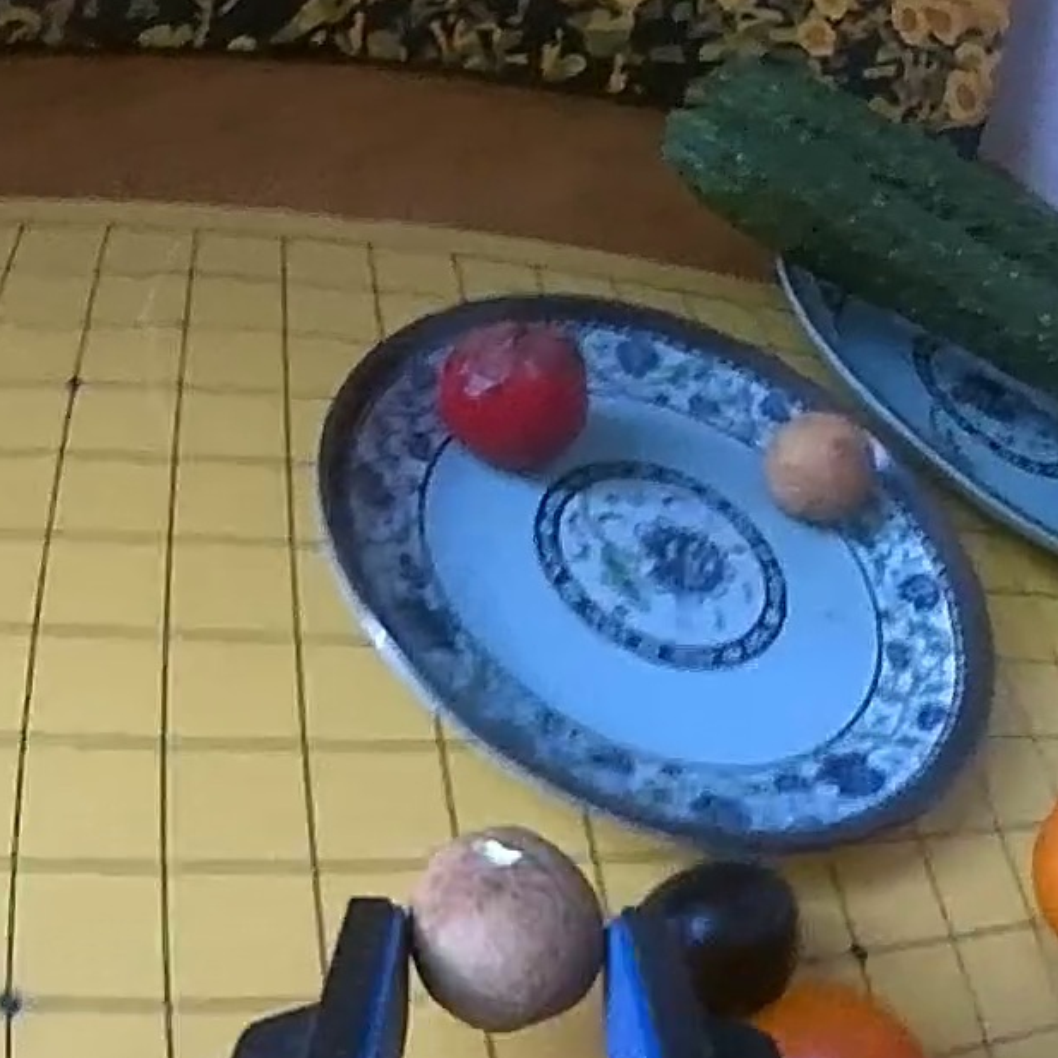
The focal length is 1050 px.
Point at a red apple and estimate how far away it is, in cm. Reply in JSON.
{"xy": [515, 378], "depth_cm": 20.0}
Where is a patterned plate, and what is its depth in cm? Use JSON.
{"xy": [724, 673], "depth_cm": 20.2}
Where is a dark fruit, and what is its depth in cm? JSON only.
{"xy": [733, 913], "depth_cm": 14.6}
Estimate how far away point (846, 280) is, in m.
0.275
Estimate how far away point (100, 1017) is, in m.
0.136
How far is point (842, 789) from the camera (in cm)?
18.6
